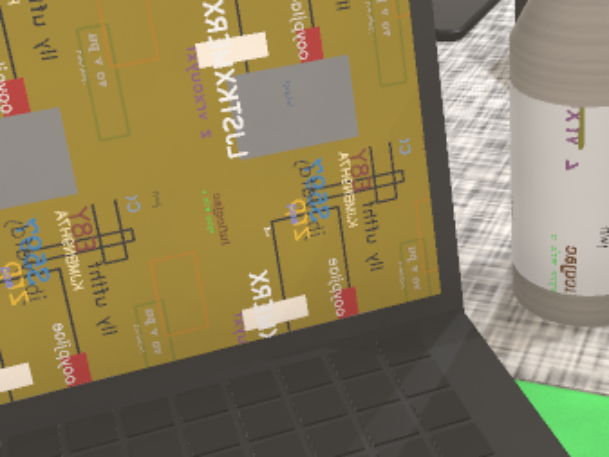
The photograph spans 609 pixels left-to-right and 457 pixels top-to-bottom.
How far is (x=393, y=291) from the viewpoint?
0.418 metres

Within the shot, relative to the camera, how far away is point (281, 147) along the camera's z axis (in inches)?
15.29

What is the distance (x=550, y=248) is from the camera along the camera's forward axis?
0.417 meters

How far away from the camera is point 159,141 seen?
0.377 metres

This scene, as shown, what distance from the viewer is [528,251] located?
0.427 meters

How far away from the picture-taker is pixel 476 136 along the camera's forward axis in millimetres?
587

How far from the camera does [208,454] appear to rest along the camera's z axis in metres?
0.372

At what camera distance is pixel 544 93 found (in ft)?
1.268
